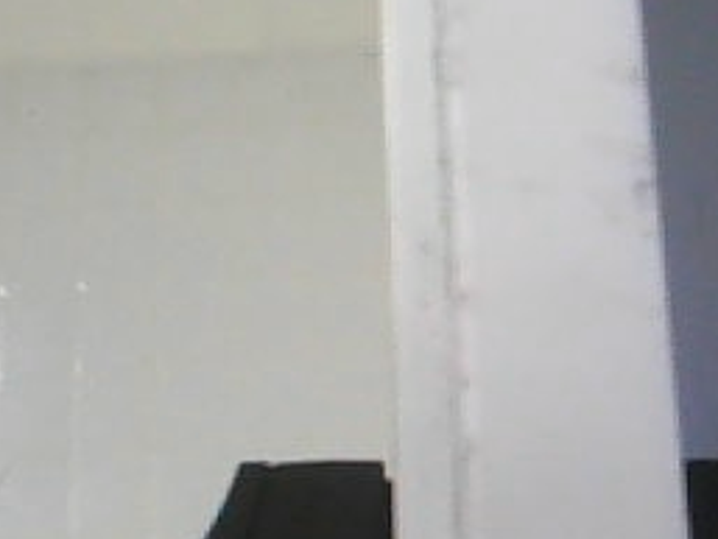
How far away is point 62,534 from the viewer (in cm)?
31.7

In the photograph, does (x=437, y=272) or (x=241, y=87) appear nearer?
(x=437, y=272)

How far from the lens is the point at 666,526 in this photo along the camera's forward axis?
0.08 m

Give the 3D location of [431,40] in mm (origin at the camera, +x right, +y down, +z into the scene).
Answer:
(5, -16, 97)

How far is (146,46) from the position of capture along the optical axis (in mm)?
334

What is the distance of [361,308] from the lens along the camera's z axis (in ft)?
1.05

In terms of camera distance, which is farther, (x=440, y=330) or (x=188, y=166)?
(x=188, y=166)

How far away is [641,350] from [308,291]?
0.782 feet

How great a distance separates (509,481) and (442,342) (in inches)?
0.44

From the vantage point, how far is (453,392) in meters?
0.09

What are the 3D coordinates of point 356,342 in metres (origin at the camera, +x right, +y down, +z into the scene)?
(0.000, 0.017, 0.319)

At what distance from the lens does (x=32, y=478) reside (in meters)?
0.32

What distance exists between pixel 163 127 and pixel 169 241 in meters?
0.03

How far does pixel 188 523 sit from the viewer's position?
0.31 metres

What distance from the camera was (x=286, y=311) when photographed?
323 millimetres

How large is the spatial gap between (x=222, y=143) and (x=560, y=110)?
0.807ft

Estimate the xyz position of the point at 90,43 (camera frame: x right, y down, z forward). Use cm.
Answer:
(-6.3, -5.4, 33.4)

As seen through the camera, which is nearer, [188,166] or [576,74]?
[576,74]

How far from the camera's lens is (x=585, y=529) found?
8.2cm

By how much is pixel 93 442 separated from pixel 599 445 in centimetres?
25.0

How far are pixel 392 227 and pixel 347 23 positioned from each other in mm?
233
